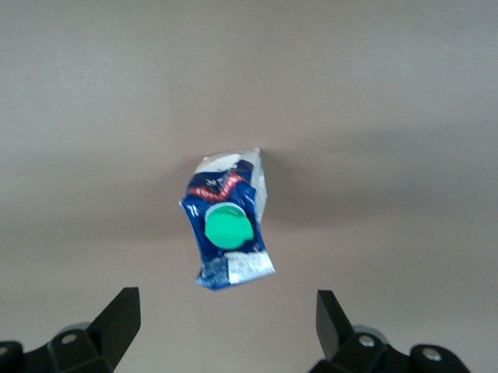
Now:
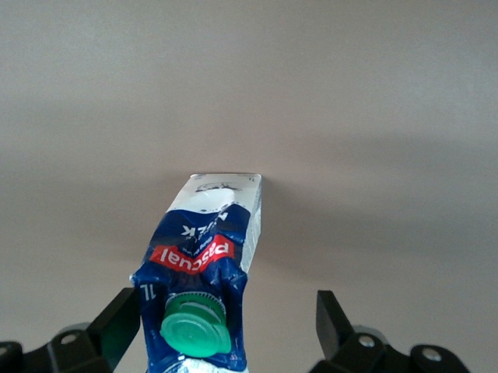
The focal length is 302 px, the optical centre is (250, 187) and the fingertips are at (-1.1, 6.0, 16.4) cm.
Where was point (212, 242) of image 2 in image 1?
[229, 179]
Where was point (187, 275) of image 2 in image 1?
[216, 200]
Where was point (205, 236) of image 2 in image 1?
[223, 182]
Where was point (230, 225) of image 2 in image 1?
[240, 169]
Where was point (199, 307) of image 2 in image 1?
[228, 211]
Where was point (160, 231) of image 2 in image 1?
[192, 183]
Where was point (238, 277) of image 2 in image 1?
[250, 190]
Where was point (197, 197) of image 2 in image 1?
[212, 163]
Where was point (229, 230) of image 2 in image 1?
[241, 171]
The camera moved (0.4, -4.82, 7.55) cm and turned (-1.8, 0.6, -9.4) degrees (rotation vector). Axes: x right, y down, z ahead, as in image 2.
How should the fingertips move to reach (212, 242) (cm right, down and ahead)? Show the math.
Match in image 1: (229, 179)
Lens distortion: small
Without the rotation = (229, 179) rotated by (1.8, -0.6, 9.4) degrees = (228, 166)
Shift in y = 166 - 242 = -76 px
Pixels from centre = 166 - 187 = -21 px
Depth = (focal length * move down - pixels from centre * move ahead) / shift = (302 * (-4.82) - (-21) * 7.55) / (-76) = (-1455.64 - (-158.55)) / (-76) = -1297.09 / (-76) = 17.1 cm
Right of the camera = (x - centre x) * depth / focal length = (212 - 250) * 17.1 / 302 = -2.2 cm
Down from the camera = (y - centre y) * depth / focal length = (242 - 187) * 17.1 / 302 = 3.1 cm
Offset = (right, down, depth) - fingertips = (-2.2, 3.1, 17.1) - (-1.1, 6.0, 16.4) = (-1.1, -2.9, 0.7) cm
Between the fingers? no
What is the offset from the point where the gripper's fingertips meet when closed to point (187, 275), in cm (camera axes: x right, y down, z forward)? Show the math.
Match in image 1: (216, 200)
Lens distortion: small
Without the rotation = (216, 200) rotated by (1.8, -0.6, 9.4) degrees = (212, 185)
Shift in y = 185 - 275 = -90 px
Pixels from centre = 185 - 187 = -2 px
Depth = (focal length * move down - pixels from centre * move ahead) / shift = (302 * (-4.82) - (-2) * 7.55) / (-90) = (-1455.64 - (-15.1)) / (-90) = -1440.54 / (-90) = 16.0 cm
Right of the camera = (x - centre x) * depth / focal length = (187 - 250) * 16.0 / 302 = -3.3 cm
Down from the camera = (y - centre y) * depth / focal length = (275 - 187) * 16.0 / 302 = 4.7 cm
Offset = (right, down, depth) - fingertips = (-3.3, 4.7, 16.0) - (-1.1, 6.0, 16.4) = (-2.2, -1.3, -0.4) cm
Between the fingers? maybe
